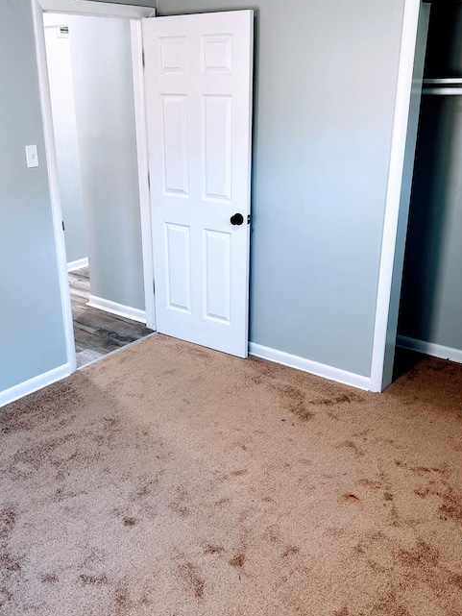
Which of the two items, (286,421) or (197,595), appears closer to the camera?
(197,595)

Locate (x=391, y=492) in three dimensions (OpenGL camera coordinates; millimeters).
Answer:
(712, -818, -2621)

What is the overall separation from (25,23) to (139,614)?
276 centimetres

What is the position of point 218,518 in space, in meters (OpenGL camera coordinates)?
(-0.05, -0.88, -2.45)

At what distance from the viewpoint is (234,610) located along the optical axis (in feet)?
6.67

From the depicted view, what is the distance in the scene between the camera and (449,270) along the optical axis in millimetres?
3703

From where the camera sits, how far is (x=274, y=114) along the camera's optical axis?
131 inches

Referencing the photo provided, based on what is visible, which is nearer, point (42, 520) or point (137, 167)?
point (42, 520)

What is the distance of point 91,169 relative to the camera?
4.36 m

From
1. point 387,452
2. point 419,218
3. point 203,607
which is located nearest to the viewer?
point 203,607

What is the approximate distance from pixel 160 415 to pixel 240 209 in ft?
4.26

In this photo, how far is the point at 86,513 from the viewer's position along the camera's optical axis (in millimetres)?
2481

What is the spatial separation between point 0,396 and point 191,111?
2.02 metres

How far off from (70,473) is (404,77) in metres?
2.50

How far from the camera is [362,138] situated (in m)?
3.06

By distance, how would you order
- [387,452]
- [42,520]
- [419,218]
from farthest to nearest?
[419,218], [387,452], [42,520]

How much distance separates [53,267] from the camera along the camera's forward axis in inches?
133

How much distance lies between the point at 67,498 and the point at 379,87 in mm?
2482

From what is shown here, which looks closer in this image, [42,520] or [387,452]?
[42,520]

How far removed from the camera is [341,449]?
292 cm

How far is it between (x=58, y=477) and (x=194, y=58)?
2436 mm

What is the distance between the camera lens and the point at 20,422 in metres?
3.13

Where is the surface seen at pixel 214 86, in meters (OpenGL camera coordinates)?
(-0.10, 1.30, -3.35)
